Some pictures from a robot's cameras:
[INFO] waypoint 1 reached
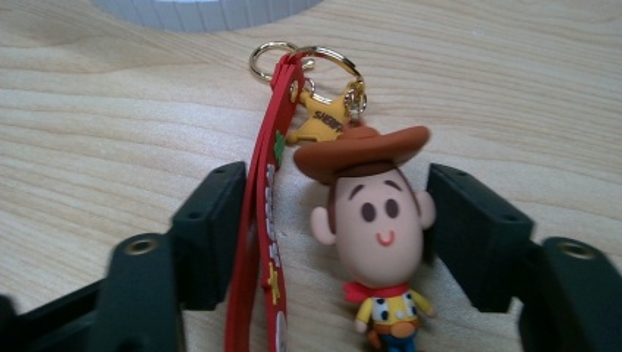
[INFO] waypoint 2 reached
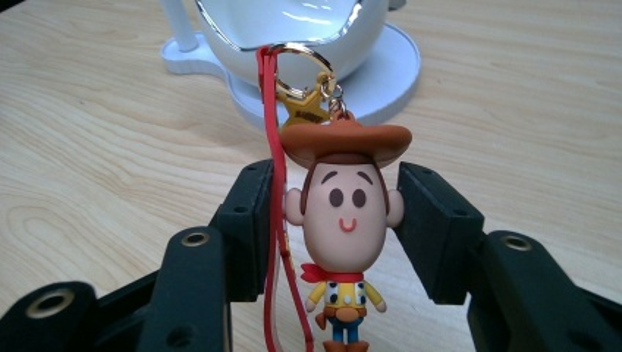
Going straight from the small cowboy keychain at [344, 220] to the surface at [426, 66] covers twenty-four centimetres.
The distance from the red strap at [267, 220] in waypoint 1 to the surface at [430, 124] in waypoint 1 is eight centimetres.
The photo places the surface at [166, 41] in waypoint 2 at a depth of thirty-three centimetres.
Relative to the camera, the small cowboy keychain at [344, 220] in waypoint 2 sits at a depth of nine centimetres.
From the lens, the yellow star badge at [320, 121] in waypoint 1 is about twelve centimetres away.
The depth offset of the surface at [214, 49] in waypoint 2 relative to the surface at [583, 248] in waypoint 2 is five centimetres.
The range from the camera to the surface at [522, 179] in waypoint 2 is twenty centimetres.
